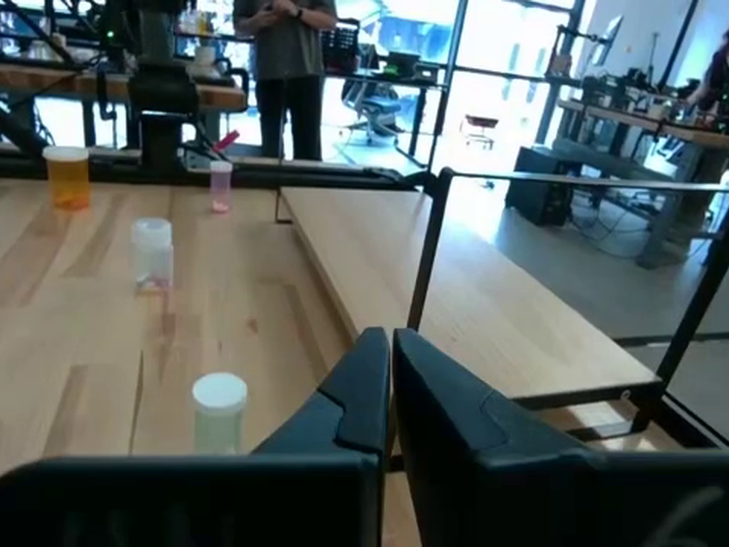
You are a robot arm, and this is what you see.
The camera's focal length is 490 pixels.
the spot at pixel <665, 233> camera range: 3168 mm
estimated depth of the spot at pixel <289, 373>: 360 mm
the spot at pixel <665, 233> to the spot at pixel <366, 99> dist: 2452 mm
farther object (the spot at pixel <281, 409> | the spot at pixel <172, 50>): the spot at pixel <172, 50>
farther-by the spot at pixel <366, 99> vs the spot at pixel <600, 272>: 1210 mm
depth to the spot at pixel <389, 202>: 617 mm
